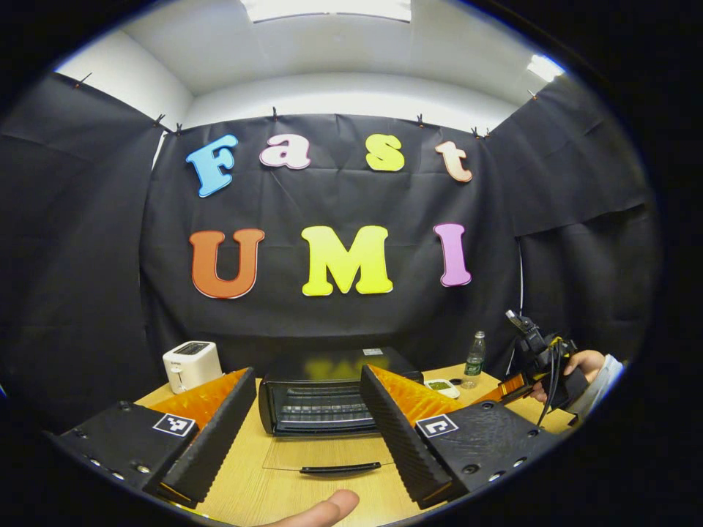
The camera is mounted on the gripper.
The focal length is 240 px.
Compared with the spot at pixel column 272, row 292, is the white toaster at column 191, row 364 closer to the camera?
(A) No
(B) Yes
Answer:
B
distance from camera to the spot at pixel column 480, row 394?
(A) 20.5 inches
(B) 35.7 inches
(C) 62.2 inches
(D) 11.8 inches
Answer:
A
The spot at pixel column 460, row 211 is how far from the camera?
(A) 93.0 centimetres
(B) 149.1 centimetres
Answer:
A
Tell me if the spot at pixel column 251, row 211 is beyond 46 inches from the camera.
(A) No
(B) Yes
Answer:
A
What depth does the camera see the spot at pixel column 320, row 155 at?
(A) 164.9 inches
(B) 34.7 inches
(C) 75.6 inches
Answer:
B
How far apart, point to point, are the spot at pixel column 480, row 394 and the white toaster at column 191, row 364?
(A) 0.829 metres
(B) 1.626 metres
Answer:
A
